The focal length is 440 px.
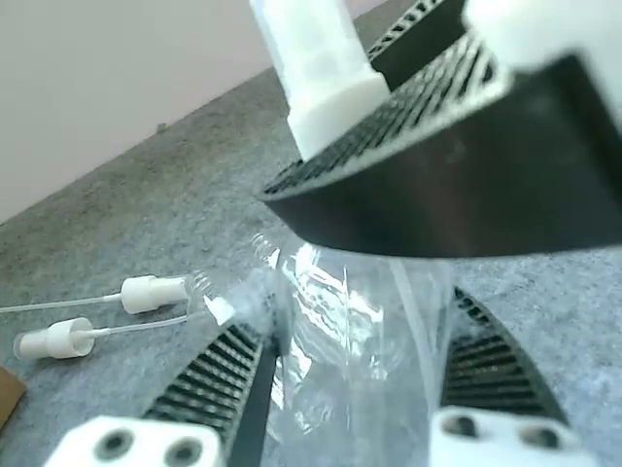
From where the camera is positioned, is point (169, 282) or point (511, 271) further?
point (169, 282)

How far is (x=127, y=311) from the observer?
27.4 cm

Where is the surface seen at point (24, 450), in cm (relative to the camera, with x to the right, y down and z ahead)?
(-14.9, 11.4, 22.7)

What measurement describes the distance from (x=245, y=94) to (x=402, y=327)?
1.465 ft

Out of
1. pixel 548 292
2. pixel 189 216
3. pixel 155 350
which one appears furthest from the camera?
pixel 189 216

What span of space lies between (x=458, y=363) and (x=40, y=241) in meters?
0.379

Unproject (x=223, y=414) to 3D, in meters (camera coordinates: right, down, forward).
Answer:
(-0.018, 0.037, 0.090)

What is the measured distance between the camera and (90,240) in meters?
0.357

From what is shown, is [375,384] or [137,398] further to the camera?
[137,398]

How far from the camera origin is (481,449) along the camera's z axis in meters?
0.072

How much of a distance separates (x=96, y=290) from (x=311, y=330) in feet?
0.808

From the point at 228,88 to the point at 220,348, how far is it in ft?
1.500

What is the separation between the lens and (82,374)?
257mm

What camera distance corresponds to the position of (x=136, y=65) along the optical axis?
43.6 cm

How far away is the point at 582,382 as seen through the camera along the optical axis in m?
0.191

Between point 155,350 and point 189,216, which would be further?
point 189,216

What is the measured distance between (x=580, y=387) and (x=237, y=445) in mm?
169

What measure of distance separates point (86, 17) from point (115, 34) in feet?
0.090

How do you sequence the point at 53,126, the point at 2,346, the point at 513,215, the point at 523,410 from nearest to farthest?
the point at 513,215
the point at 523,410
the point at 2,346
the point at 53,126

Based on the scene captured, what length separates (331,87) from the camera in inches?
3.47

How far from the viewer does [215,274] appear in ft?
0.963

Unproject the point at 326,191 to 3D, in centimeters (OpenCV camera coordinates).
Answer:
(0.3, -0.7, 7.4)

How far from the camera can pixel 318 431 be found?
4.67 inches
